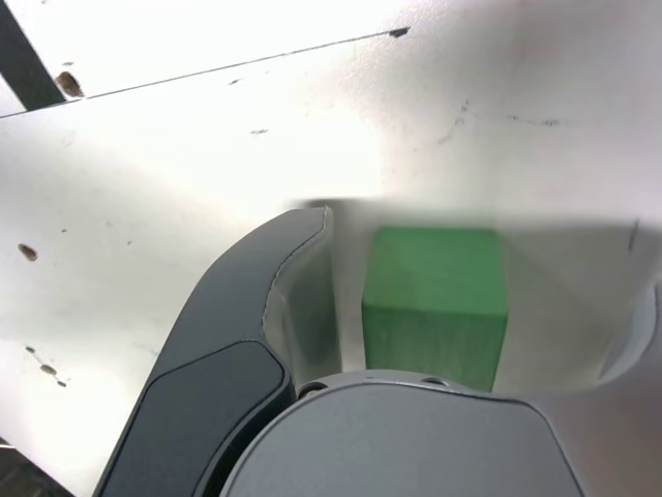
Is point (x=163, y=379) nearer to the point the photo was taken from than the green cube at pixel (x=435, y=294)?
Yes

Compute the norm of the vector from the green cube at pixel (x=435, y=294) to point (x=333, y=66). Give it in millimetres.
71 mm

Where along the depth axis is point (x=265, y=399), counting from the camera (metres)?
0.066 m

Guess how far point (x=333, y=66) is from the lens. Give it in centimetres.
11.5 cm

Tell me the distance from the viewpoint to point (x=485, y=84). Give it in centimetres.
10.9 cm

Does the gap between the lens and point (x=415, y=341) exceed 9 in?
No

